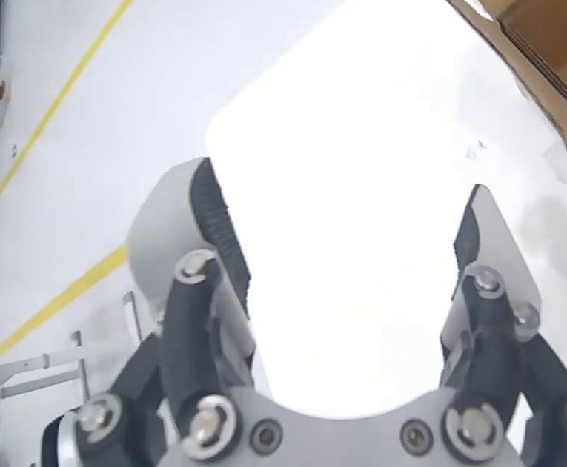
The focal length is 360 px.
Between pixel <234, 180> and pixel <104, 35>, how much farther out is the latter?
170.2 centimetres
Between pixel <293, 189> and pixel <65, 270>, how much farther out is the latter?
204.3 centimetres
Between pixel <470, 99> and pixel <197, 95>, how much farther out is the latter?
134.3 centimetres
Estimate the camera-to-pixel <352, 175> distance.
45.8 centimetres
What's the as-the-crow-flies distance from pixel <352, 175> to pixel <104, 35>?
254.4 centimetres
